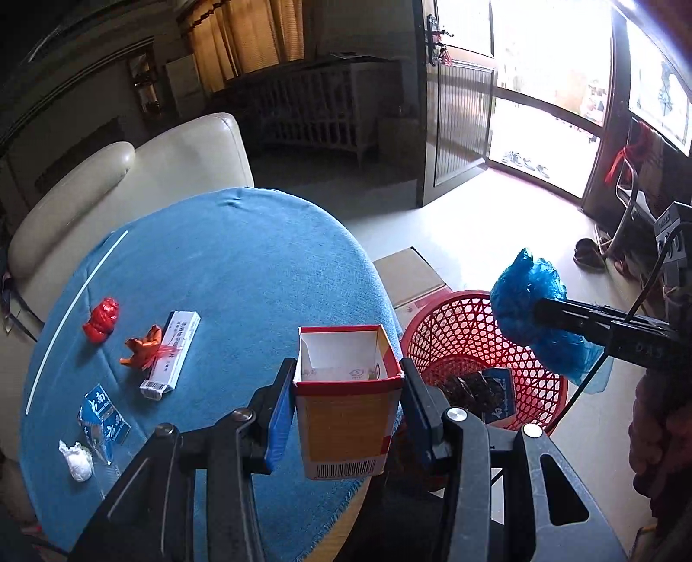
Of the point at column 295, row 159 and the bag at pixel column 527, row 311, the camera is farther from the point at column 295, row 159.
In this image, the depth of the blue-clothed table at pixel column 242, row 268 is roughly 36.3 centimeters.
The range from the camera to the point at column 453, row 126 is 121.6 centimeters.
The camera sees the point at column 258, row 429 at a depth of 7.2 centimeters.
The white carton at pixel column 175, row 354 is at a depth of 25.8 centimeters.
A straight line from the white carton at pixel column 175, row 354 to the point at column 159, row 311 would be 11.4 centimeters long.
